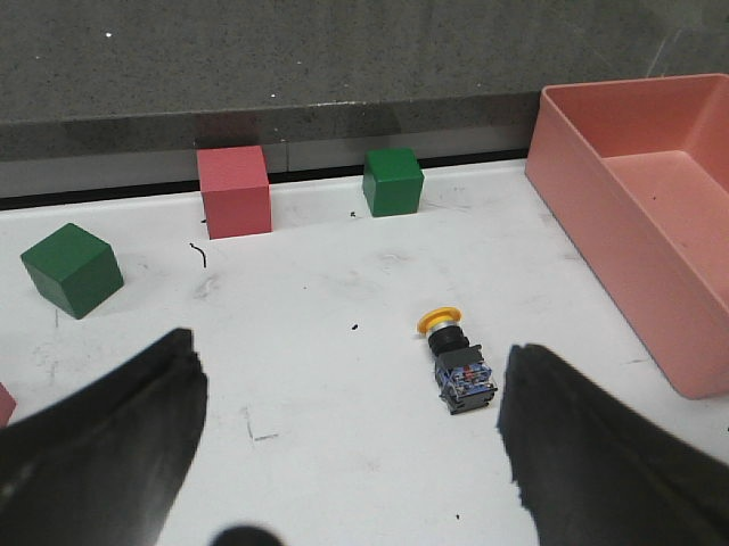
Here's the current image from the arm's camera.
farther target (the point at (218,26), the point at (21,66)) = point at (218,26)
distance the point at (468,489) to the point at (180,157) (m) = 0.390
point-to-point distance the point at (196,238)–the point at (218,26) (m) = 0.249
farther of the point at (545,282) and the point at (468,489) = point at (545,282)
distance from camera to the point at (41,200) (m) = 0.542
the point at (196,238) depth (m) = 0.523
measured distance the point at (21,66) to the point at (41,200) (m) = 0.127
